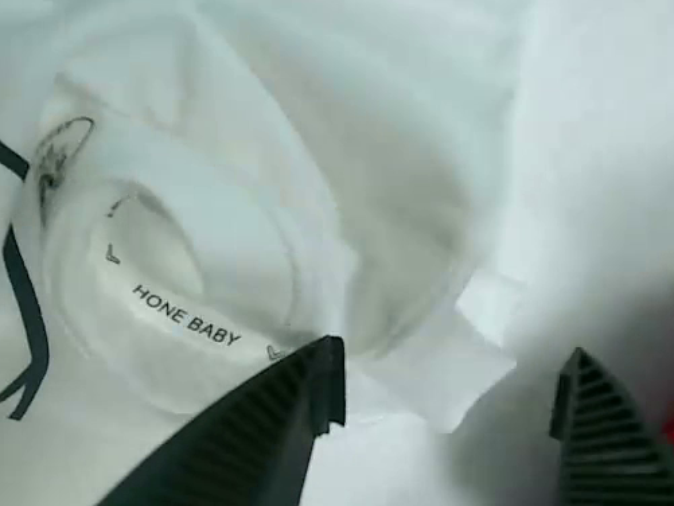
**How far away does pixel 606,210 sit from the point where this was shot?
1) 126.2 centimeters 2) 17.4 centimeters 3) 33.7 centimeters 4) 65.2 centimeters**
2

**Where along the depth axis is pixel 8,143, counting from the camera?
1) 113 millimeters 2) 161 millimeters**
2

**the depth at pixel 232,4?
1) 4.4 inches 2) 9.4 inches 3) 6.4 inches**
3

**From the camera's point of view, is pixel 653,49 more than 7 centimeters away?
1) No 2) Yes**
2

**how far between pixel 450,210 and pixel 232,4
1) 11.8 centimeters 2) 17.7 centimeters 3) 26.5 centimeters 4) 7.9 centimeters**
4

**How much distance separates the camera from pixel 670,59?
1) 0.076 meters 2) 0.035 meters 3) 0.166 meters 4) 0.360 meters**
3

